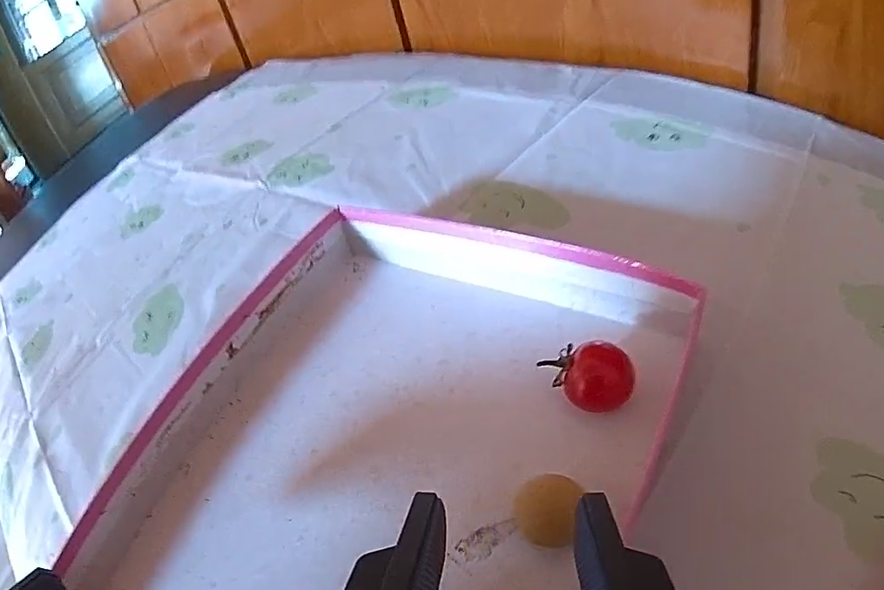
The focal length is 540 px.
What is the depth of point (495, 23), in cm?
43.8
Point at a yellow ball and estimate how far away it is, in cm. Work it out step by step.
Location: (549, 509)
Edge pixels: (537, 547), (553, 474)
Size in pixels = √((553 − 537)² + (547 − 474)²) = 75 px
Actual size ≈ 2.5 cm
Distance from the camera = focal length × actual size ÷ size in pixels = 540 × 2.5 ÷ 75 = 18.0 cm
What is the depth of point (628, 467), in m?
0.182
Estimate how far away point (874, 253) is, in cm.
23.2
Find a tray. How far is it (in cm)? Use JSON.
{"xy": [242, 359], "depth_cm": 22.8}
